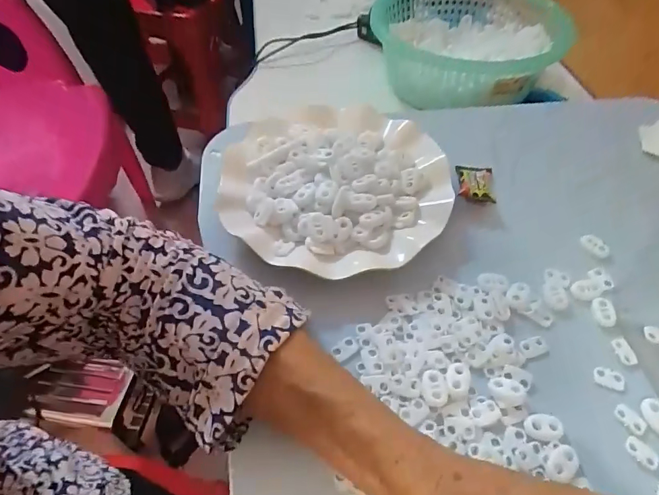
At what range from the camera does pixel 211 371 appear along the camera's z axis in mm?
241

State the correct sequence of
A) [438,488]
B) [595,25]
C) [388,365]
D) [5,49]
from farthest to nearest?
[5,49] > [595,25] > [388,365] > [438,488]

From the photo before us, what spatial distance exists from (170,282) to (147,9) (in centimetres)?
137.2

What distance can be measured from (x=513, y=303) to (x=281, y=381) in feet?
0.582

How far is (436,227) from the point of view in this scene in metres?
0.334

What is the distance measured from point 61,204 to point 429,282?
0.241 metres

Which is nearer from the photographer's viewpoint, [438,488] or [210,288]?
[438,488]

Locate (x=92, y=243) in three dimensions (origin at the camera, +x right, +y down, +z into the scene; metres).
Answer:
(-0.131, -0.002, 0.245)

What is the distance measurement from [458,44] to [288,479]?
565 millimetres

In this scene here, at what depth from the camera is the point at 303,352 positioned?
0.242 meters

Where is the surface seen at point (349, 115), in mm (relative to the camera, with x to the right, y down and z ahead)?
(18, -118, 397)

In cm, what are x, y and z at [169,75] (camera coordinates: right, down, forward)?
(-66.1, -71.1, 183.0)

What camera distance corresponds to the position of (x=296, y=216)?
338 mm

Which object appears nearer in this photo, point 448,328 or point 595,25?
point 448,328

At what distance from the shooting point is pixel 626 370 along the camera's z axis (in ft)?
0.946

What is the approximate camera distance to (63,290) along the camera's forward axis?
22.7cm

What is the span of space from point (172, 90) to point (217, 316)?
186.9 centimetres

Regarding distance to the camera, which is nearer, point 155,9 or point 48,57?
point 48,57

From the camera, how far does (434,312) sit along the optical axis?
0.309m

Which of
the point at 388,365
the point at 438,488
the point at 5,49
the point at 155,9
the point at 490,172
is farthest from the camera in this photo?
the point at 155,9

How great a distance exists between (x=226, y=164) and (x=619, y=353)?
328mm

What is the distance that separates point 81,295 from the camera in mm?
238

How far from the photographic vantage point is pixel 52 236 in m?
0.223
